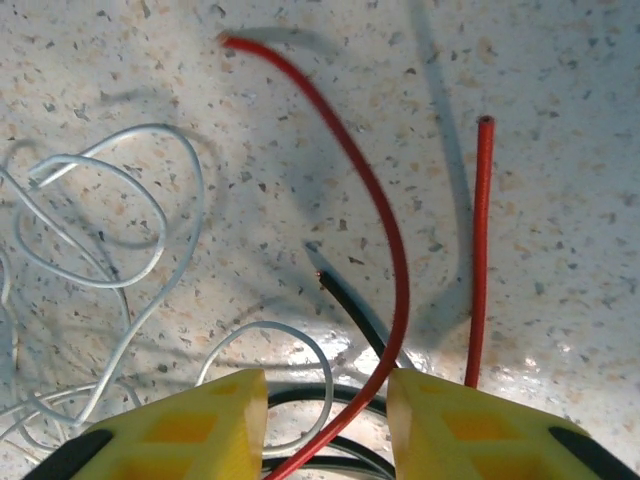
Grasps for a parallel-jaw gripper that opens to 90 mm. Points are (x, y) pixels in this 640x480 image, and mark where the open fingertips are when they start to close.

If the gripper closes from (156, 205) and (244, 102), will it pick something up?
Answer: Yes

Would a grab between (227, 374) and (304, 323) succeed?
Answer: No

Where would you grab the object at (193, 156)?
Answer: [[164, 206], [234, 104]]

